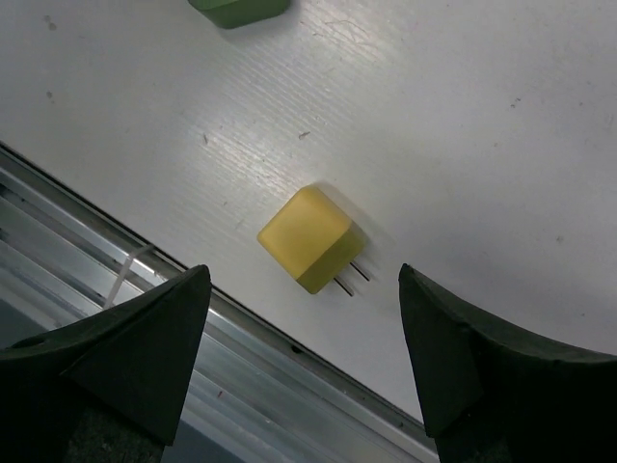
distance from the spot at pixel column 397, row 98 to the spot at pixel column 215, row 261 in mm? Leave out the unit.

143

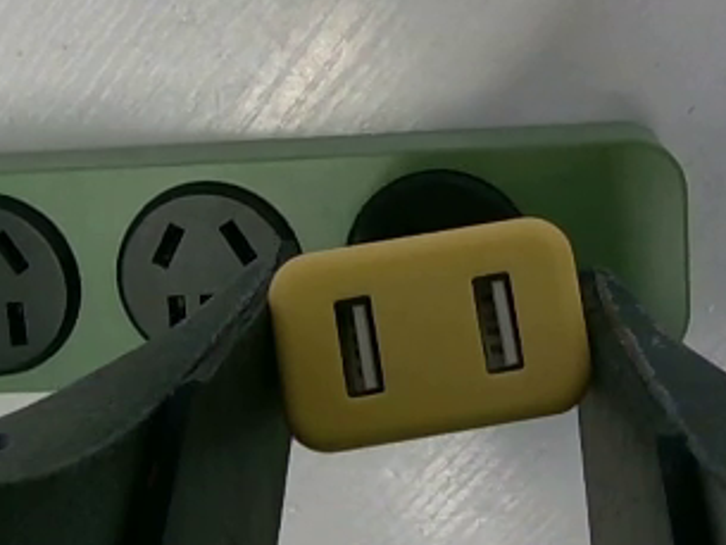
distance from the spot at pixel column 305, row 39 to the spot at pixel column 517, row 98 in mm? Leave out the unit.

48

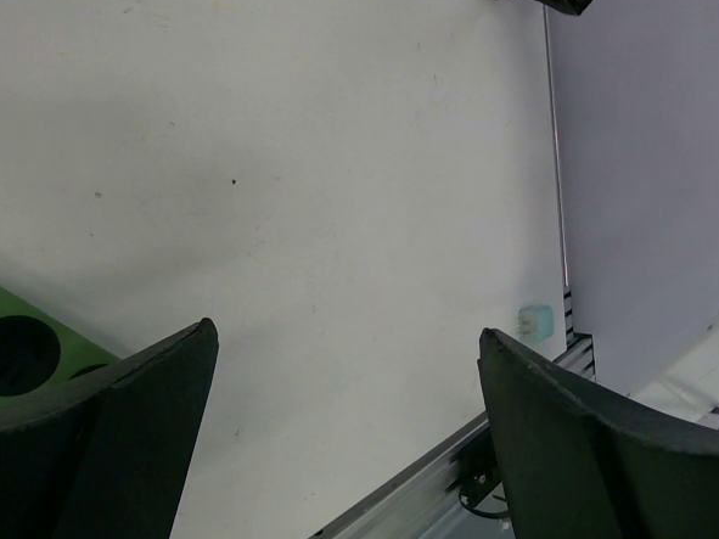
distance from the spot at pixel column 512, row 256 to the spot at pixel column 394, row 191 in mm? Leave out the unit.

230

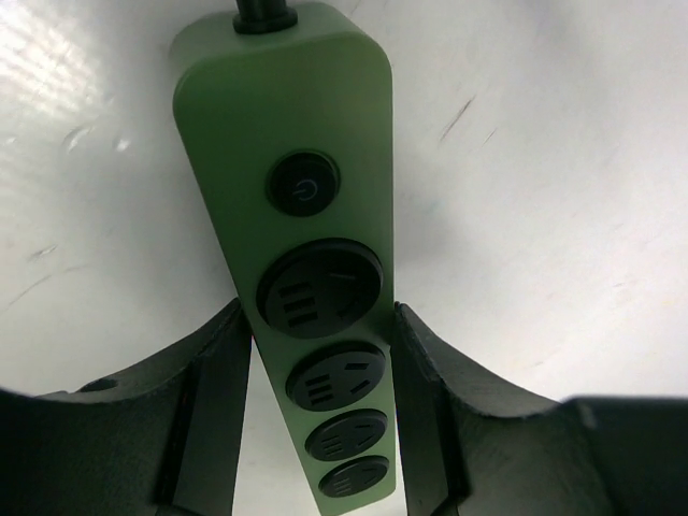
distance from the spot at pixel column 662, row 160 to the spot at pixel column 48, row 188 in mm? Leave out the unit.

226

